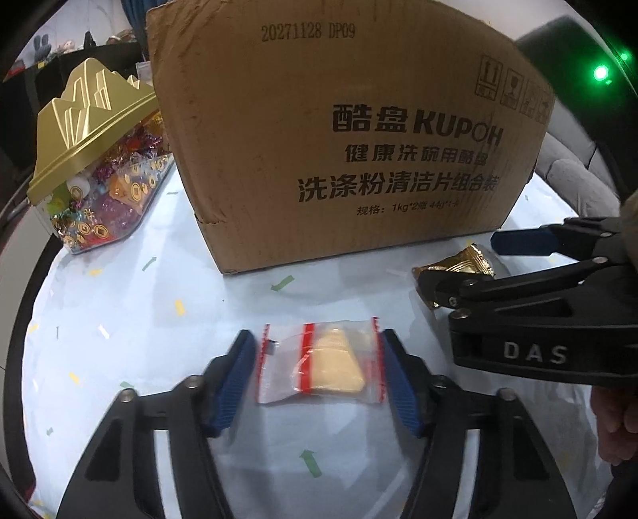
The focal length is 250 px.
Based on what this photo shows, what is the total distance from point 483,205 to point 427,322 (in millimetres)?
97

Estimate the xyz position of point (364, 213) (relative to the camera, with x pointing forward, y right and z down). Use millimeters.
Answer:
(129, 26, -31)

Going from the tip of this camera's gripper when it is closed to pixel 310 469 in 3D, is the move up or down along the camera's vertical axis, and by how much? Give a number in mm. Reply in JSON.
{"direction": "down", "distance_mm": 54}

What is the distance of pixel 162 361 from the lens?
0.114 metres

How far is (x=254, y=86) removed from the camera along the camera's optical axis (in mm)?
67

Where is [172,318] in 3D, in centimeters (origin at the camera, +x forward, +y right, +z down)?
(13.1, -8.9, 2.9)

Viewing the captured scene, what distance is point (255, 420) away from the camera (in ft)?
0.321

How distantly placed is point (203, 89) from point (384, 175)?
0.090 m

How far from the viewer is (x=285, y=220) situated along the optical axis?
4.82 inches

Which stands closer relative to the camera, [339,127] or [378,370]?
[339,127]

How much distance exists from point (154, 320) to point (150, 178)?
6.78 inches

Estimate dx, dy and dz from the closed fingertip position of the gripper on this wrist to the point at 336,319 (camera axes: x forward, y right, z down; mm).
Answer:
(0, 11, -8)

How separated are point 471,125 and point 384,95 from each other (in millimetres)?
54

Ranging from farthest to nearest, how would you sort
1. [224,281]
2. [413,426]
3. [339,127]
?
[224,281] > [339,127] > [413,426]

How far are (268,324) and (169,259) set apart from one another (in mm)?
97

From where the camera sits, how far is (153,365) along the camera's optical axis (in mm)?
111

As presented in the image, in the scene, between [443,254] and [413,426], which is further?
[443,254]

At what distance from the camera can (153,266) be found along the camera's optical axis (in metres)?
0.157

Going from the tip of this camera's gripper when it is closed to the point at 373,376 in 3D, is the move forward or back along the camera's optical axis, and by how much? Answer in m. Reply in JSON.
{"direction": "back", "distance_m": 0.022}

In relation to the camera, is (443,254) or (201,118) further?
(443,254)

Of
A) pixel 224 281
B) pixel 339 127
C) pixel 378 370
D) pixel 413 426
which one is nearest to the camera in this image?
pixel 413 426

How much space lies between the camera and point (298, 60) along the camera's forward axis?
6.2 cm

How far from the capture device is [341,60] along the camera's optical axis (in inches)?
2.53

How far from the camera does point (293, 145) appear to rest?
0.091 m

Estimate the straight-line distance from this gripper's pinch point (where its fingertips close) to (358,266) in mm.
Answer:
52

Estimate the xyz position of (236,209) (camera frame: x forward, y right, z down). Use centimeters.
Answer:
(11.0, -3.8, -2.9)

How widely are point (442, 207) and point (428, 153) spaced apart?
0.149 ft
